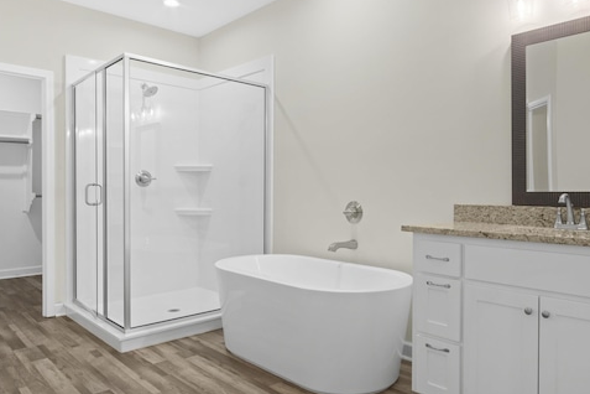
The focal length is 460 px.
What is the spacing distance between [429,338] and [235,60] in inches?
125

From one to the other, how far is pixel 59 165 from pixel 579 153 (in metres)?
3.88

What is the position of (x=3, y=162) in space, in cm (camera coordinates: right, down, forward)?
(-350, -41, 561)

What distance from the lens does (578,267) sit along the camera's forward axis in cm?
171

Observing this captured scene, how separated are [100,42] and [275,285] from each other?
2991 mm

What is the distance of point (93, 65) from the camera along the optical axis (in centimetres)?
418

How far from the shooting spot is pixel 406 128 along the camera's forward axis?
9.68ft

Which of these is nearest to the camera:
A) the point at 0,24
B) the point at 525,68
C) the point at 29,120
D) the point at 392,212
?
the point at 525,68

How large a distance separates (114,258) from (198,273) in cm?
68

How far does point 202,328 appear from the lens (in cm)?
354

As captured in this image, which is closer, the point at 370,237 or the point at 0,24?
the point at 370,237

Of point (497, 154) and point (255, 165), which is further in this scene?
point (255, 165)

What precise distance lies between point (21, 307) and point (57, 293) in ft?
1.85

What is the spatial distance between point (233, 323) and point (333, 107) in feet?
5.60

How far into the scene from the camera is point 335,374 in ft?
7.94

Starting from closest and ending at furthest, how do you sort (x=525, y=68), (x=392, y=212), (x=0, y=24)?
(x=525, y=68), (x=392, y=212), (x=0, y=24)

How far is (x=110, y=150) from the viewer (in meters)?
3.42

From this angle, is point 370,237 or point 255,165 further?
point 255,165

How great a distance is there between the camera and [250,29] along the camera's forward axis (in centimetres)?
417

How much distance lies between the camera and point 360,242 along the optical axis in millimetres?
3228

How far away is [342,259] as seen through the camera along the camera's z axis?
339 cm

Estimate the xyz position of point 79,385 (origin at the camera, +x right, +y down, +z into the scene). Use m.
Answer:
(-1.20, 1.05, 2.63)

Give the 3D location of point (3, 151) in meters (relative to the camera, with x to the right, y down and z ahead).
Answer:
(-3.49, -0.54, 5.60)
